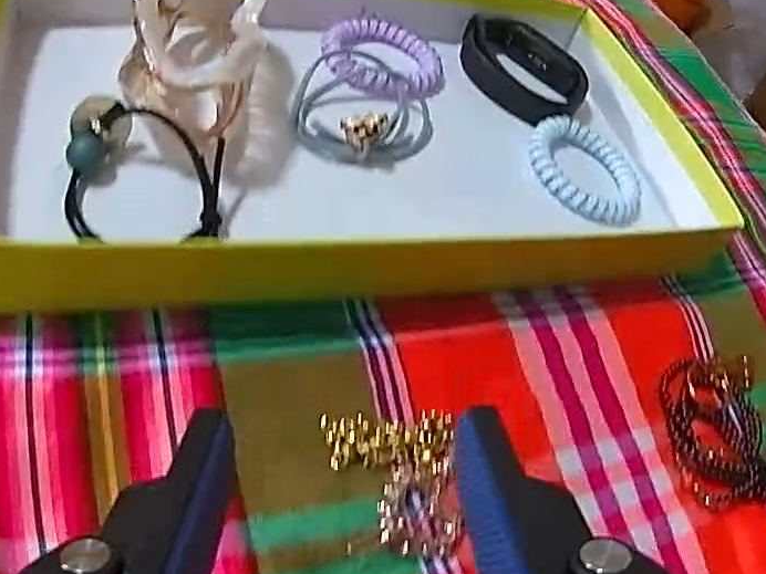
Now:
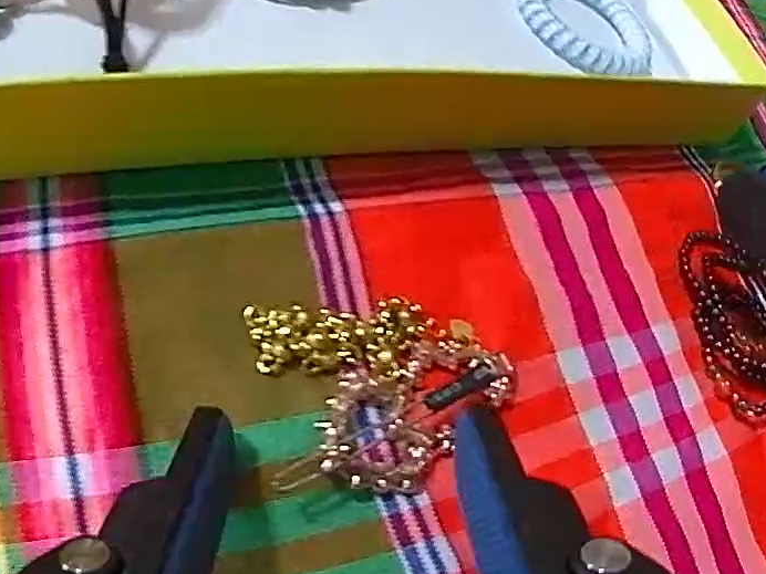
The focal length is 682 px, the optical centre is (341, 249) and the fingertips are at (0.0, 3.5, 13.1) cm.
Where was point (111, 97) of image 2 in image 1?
[218, 259]
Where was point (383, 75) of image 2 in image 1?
[426, 243]
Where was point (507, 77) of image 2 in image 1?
[522, 241]
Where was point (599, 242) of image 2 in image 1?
[592, 365]
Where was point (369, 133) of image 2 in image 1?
[411, 281]
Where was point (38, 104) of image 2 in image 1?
[160, 261]
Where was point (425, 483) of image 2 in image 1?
[456, 551]
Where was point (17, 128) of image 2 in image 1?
[143, 276]
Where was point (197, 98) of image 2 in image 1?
[284, 261]
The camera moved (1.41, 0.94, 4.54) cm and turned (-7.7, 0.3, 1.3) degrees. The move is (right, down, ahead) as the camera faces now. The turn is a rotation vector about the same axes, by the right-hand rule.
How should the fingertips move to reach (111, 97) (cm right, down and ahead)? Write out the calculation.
Match in image 1: (218, 259)
Lens distortion: too large to triangulate
Depth by eye ≈ 12.6 cm
Right of the camera ≈ -4.5 cm
Down from the camera ≈ -3.0 cm
Offset = (right, down, depth) - fingertips = (-4.5, -3.0, 12.6) - (0.0, 3.5, 13.1) = (-4.5, -6.5, -0.5) cm
Between the fingers? no
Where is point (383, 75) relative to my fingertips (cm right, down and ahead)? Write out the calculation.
Match in image 1: (426, 243)
Lens distortion: small
Without the rotation = (426, 243) rotated by (7.7, -0.3, -1.3) degrees = (422, 149)
Parallax in y = 149 - 75 = 74 px
Pixels from centre = 149 - 249 = -100 px
Depth = (focal length * move down - pixels from centre * move ahead) / parallax = (682 * 0.94 - (-100) * 4.54) / 74 = (641.08 - (-454)) / 74 = 1095.08 / 74 = 14.8 cm
Right of the camera = (x - centre x) * depth / focal length = (383 - 341) * 14.8 / 682 = 0.9 cm
Down from the camera = (y - centre y) * depth / focal length = (75 - 249) * 14.8 / 682 = -3.8 cm
Offset = (right, down, depth) - fingertips = (0.9, -3.8, 14.8) - (0.0, 3.5, 13.1) = (0.9, -7.3, 1.7) cm
Between the fingers? no
